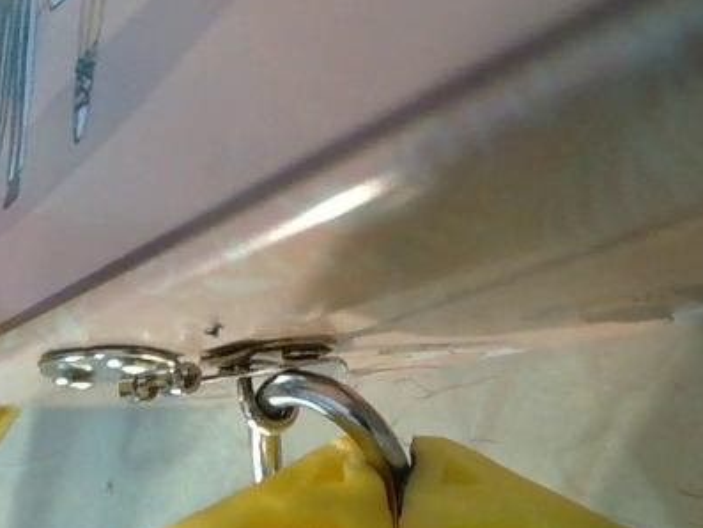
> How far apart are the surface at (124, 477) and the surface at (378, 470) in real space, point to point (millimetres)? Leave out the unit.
193
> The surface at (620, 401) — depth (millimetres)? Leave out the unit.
113
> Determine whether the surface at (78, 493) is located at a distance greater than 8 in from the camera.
Yep.
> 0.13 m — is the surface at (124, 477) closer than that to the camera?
Nope.
